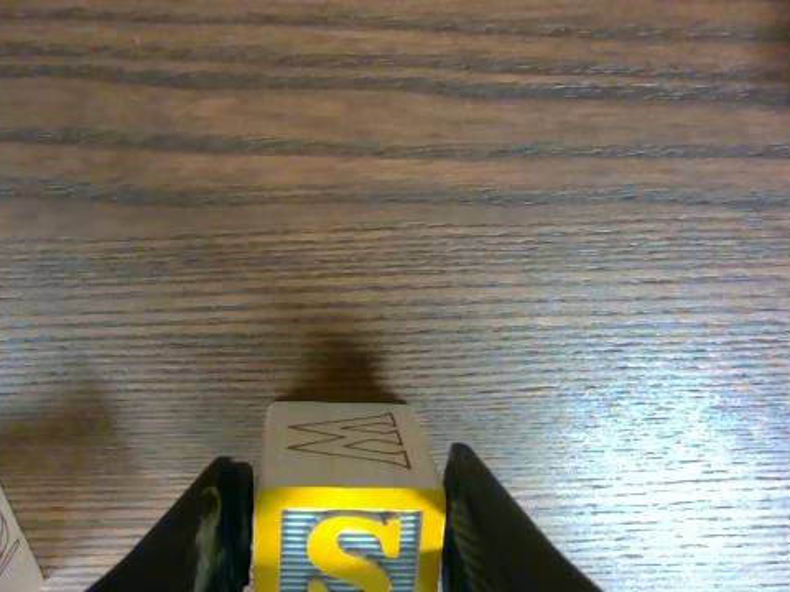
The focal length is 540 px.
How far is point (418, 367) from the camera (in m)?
0.111
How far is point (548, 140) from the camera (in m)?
0.101
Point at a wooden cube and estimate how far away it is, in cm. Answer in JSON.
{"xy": [351, 494], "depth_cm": 7.6}
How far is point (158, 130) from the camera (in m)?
0.099
